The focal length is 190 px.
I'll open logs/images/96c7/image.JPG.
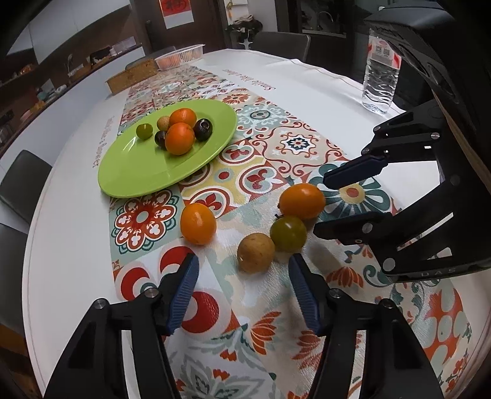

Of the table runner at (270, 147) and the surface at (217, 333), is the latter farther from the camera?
no
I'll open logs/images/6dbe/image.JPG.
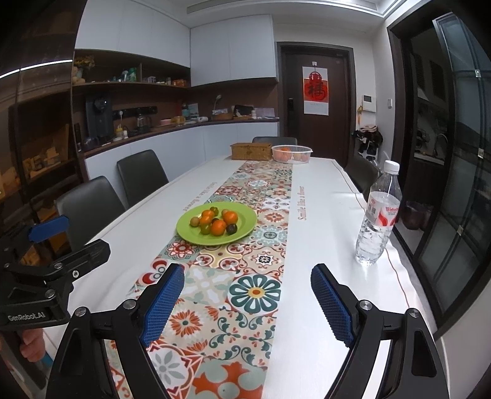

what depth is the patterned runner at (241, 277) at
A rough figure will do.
34 cm
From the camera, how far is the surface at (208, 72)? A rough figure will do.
185 cm
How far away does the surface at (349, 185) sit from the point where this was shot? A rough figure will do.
77 cm
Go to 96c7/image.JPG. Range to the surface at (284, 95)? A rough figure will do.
30 cm
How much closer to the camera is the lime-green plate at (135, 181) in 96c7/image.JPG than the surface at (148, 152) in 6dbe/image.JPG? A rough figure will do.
106 cm
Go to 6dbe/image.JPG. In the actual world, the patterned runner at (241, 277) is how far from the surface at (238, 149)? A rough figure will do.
99 cm
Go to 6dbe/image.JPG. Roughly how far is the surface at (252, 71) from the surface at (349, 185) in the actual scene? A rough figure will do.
170 cm
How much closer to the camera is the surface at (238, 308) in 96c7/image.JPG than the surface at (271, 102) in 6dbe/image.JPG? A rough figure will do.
198 cm
